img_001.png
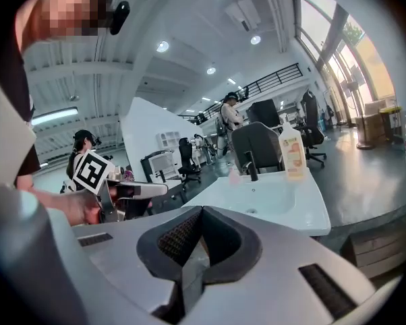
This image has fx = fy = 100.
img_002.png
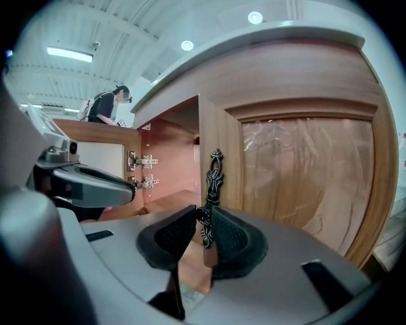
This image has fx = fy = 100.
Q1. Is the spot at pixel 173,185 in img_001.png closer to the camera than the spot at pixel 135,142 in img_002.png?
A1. no

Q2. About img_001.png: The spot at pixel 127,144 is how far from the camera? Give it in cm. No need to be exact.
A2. 238

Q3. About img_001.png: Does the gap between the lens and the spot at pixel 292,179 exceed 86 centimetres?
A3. no

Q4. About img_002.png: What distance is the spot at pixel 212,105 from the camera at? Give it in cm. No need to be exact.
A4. 12

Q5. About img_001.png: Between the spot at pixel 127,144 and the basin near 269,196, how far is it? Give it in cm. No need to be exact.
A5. 314

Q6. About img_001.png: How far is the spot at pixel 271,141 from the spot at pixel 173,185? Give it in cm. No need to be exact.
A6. 111

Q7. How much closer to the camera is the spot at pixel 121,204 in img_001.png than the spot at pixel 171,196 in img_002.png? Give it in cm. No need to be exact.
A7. 21

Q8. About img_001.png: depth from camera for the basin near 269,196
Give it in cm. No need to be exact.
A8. 40

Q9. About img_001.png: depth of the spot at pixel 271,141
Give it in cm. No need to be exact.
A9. 74

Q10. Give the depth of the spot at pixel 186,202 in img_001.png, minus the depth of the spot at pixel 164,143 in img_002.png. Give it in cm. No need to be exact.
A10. 77

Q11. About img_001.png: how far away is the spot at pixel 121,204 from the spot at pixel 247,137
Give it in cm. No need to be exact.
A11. 93

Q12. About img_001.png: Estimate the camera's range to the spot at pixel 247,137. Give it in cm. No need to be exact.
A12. 85

